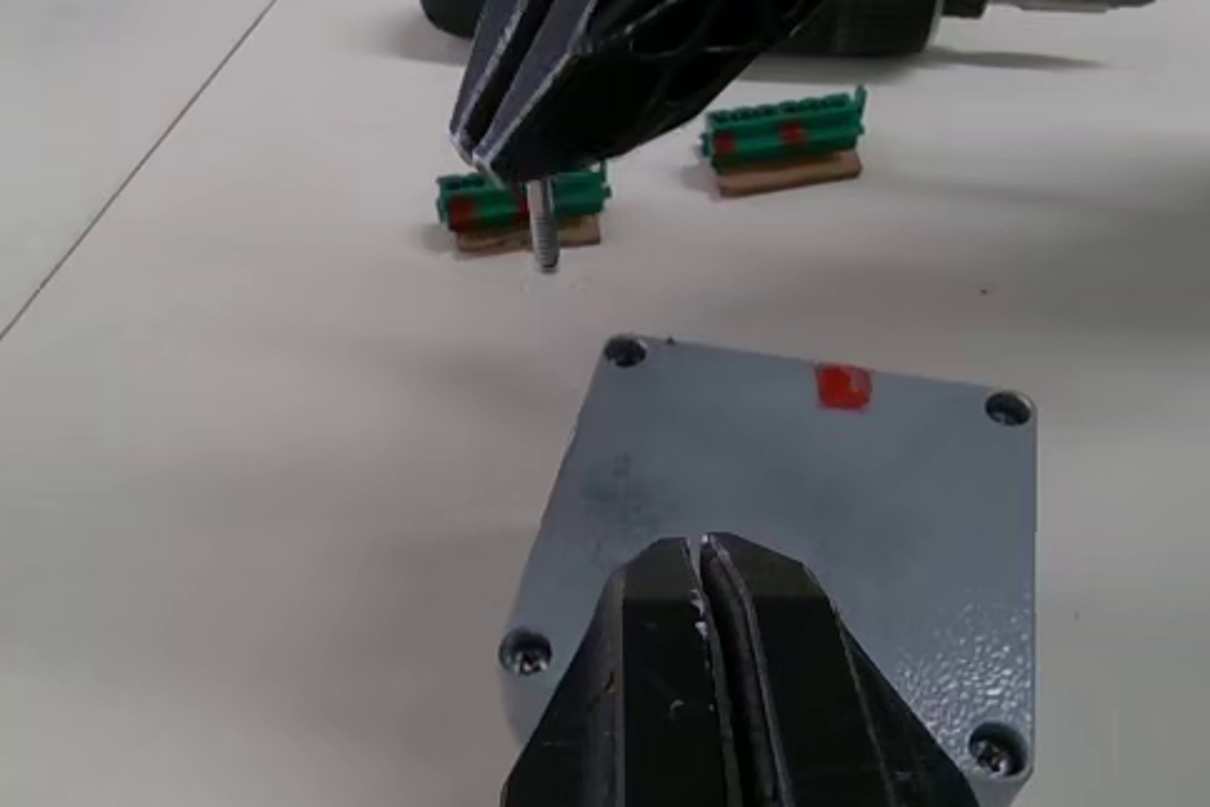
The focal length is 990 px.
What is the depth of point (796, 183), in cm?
29.5
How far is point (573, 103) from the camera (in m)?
0.120
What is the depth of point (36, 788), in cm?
19.4
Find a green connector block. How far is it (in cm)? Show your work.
Pixel: (818, 123)
Endpoints: (700, 143), (863, 117)
Span in pixels = √((863 − 700)² + (143 − 117)²) = 165 px
Physical span ≈ 4.9 cm
Distance = focal length × physical span / span in pixels = 990 × 4.9 / 165 = 29.4 cm
